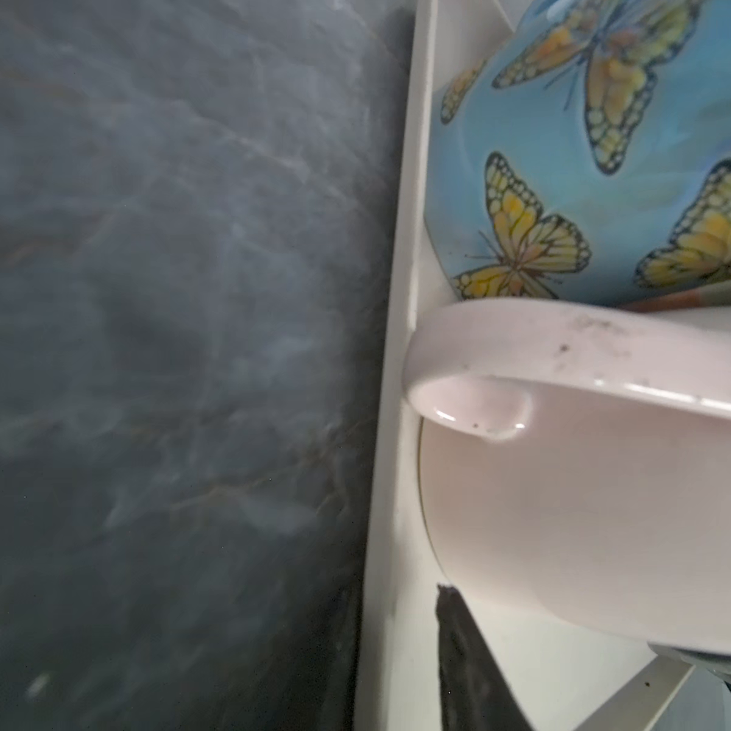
Q: Which way should the gripper drift, right or left, to bump into the pink mug @ [705, 506]?
A: Right
Q: Is the pink mug @ [705, 506] less or more of a hazard to an arm working on the left side of the view than to one on the right?
A: Less
Q: From the camera's view, if a tape measure were pulled out from the butterfly mug @ [673, 139] to reach the gripper, which way would it extend, right or left?
A: Left
